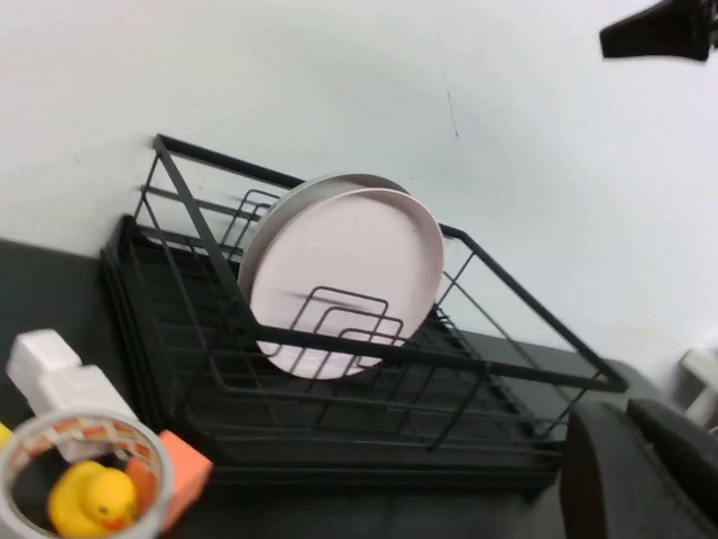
Operator: In this picture, how far from the camera is the spot at pixel (45, 58)? Answer in a sentence.
Robot: The camera is separated from the spot at pixel (45, 58) by 56.5 centimeters.
Operator: the depth at the spot at pixel (591, 49)? Answer in a sentence.
Robot: The camera depth at the spot at pixel (591, 49) is 78.9 centimeters.
Operator: Looking at this photo, what's the depth of the spot at pixel (682, 190)? Answer in a sentence.
Robot: In camera coordinates, the spot at pixel (682, 190) has a depth of 101.5 centimeters.
Operator: Need depth of the spot at pixel (144, 448) from the camera. Answer in a sentence.
Robot: The spot at pixel (144, 448) sits 41.3 centimeters from the camera.
